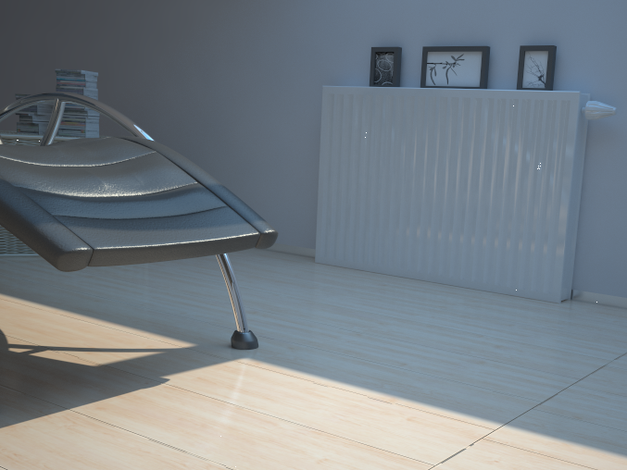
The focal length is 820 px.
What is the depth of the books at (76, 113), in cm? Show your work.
Edge pixels: (76, 70), (79, 137)
Actual size ≈ 30.4 cm
Apparent size = √((79 - 76)² + (137 - 70)²) = 67 px
Distance = focal length × actual size / apparent size = 820 × 30.4 / 67 = 372.1 cm
